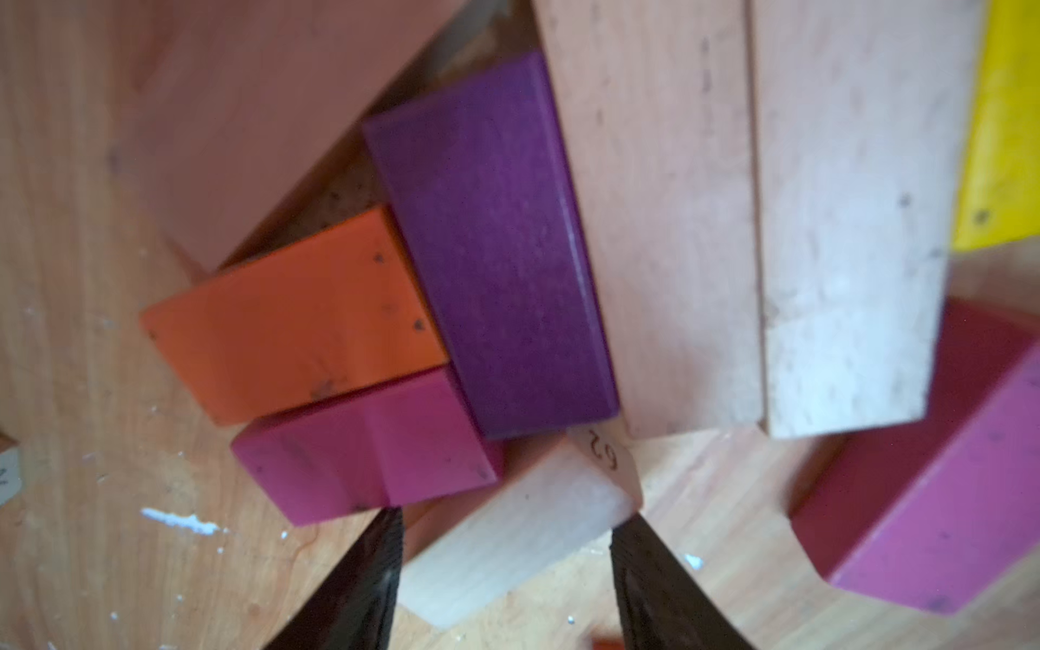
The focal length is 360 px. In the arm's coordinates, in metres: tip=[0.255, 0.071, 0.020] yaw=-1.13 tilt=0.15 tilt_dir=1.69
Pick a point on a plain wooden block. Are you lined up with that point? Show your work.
Plain wooden block: pixel (506, 535)
Where the gripper would land: (512, 525)
Offset right in the picture ≈ 0.000 m
Offset up in the picture ≈ 0.007 m (as if seen from straight overhead; perspective puts the point's pixel below the landing spot)
Picture right, in the arm's axes = (cos(yaw), sin(yaw)) = (cos(-1.13), sin(-1.13)) = (0.427, -0.904)
Picture up, in the arm's axes = (-sin(yaw), cos(yaw)) = (0.904, 0.427)
Move = offset right × picture right + offset up × picture up = 0.000 × (0.427, -0.904) + 0.007 × (0.904, 0.427) = (0.006, 0.003) m
Target = tip + move = (0.255, 0.071) + (0.006, 0.003) = (0.261, 0.074) m
Distance to move = √(0.006² + 0.003²) = 0.007 m
Lined up (within 0.02 m)? 0.007 < 0.02, so yes
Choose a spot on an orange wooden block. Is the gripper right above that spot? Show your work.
Orange wooden block: pixel (293, 314)
Where the gripper would land: (512, 525)
Offset right in the picture ≈ -0.042 m
Offset up in the picture ≈ 0.056 m
Picture right, in the arm's axes = (cos(yaw), sin(yaw)) = (cos(-1.13), sin(-1.13)) = (0.427, -0.904)
Picture up, in the arm's axes = (-sin(yaw), cos(yaw)) = (0.904, 0.427)
Move = offset right × picture right + offset up × picture up = -0.042 × (0.427, -0.904) + 0.056 × (0.904, 0.427) = (0.033, 0.062) m
Target = tip + move = (0.255, 0.071) + (0.033, 0.062) = (0.288, 0.133) m
Distance to move = √(0.033² + 0.062²) = 0.070 m
Lined up (within 0.02 m)? 0.070 ≥ 0.02, so no
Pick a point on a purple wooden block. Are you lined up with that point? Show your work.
Purple wooden block: pixel (490, 242)
Where the gripper would land: (512, 525)
Offset right in the picture ≈ -0.003 m
Offset up in the picture ≈ 0.071 m
Picture right, in the arm's axes = (cos(yaw), sin(yaw)) = (cos(-1.13), sin(-1.13)) = (0.427, -0.904)
Picture up, in the arm's axes = (-sin(yaw), cos(yaw)) = (0.904, 0.427)
Move = offset right × picture right + offset up × picture up = -0.003 × (0.427, -0.904) + 0.071 × (0.904, 0.427) = (0.063, 0.033) m
Target = tip + move = (0.255, 0.071) + (0.063, 0.033) = (0.318, 0.104) m
Distance to move = √(0.063² + 0.033²) = 0.071 m
Lined up (within 0.02 m)? 0.071 ≥ 0.02, so no
